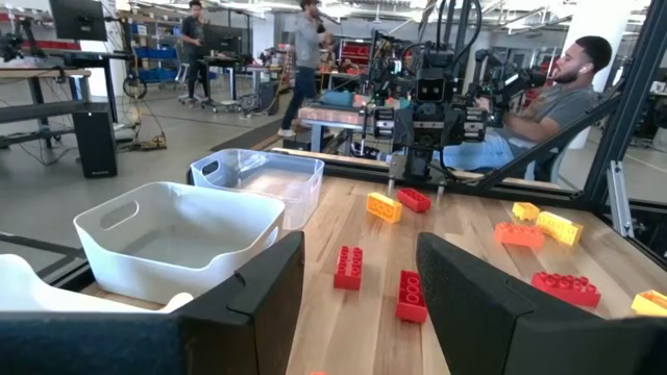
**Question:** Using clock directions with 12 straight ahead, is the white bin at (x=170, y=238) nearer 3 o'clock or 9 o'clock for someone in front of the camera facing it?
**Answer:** 3 o'clock

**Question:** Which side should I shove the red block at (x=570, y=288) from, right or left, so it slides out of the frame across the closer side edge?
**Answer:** left

